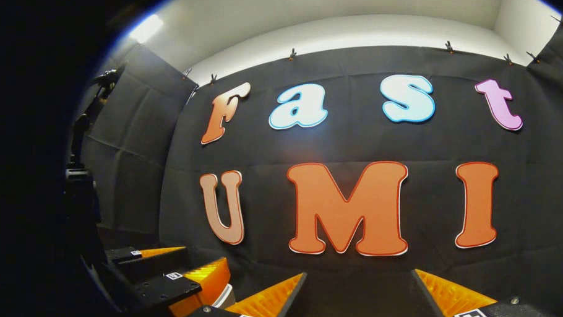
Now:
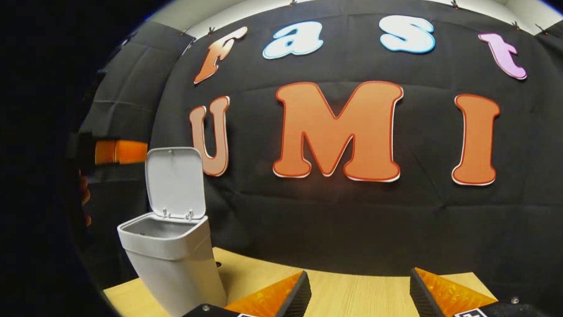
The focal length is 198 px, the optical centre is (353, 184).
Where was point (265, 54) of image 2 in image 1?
[271, 123]
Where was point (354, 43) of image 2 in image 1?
[358, 111]
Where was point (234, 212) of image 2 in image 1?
[250, 275]
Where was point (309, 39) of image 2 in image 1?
[313, 108]
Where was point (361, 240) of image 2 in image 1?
[374, 302]
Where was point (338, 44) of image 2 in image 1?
[343, 113]
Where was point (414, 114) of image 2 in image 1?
[418, 191]
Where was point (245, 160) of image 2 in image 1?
[260, 231]
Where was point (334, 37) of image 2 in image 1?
[338, 104]
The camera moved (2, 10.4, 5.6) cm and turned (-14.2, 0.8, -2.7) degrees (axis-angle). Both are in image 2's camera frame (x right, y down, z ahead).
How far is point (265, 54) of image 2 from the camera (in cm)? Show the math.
Match in image 1: (271, 123)
Lens distortion: too large to triangulate
Depth by eye ≈ 49.6 cm
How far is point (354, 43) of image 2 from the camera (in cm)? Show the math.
Match in image 1: (358, 111)
Lens distortion: too large to triangulate
Depth by eye ≈ 46.7 cm
